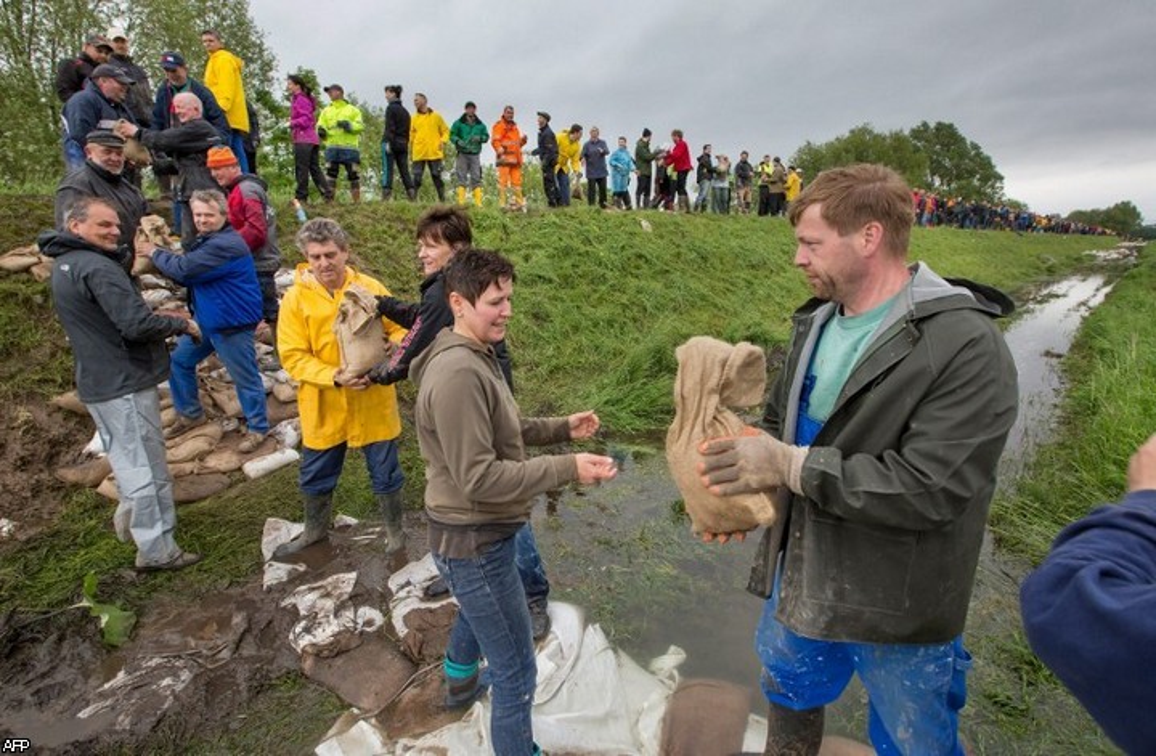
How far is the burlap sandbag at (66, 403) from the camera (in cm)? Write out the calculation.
Edge pixels: (49, 400), (87, 412)
Real size ≈ 34.3 cm
Size in pixels = sqrt((87 - 49)^2 + (412 - 400)^2) = 40 px
Focal length ≈ 590 px
Depth = focal length * real size / size in pixels = 590 * 34.3 / 40 = 505.9 cm
